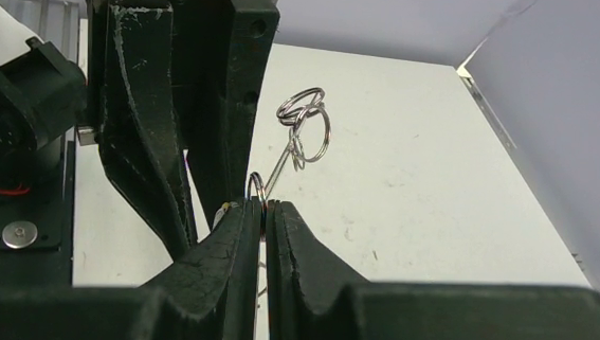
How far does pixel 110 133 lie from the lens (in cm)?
20.3

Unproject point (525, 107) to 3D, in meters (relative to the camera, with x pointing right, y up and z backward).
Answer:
(0.411, 0.115, -0.859)

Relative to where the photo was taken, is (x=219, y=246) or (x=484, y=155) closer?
(x=219, y=246)

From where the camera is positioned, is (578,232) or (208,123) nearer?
(208,123)

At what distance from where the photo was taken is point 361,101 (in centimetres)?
76.3

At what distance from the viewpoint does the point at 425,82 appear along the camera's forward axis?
0.878 metres

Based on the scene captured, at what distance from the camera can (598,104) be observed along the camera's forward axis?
0.738m

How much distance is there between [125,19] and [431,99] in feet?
2.476

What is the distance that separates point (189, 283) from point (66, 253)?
1.356 ft

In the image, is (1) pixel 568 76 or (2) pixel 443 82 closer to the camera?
(1) pixel 568 76

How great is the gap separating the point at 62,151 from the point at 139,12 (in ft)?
1.258

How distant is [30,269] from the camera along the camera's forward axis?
41.0cm

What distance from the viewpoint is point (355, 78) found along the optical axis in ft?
2.610

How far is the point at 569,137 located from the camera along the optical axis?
0.783 meters

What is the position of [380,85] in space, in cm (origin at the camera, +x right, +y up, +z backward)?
(14.0, 14.9, -81.4)

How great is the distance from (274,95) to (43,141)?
37.2cm

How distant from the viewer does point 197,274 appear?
0.279ft

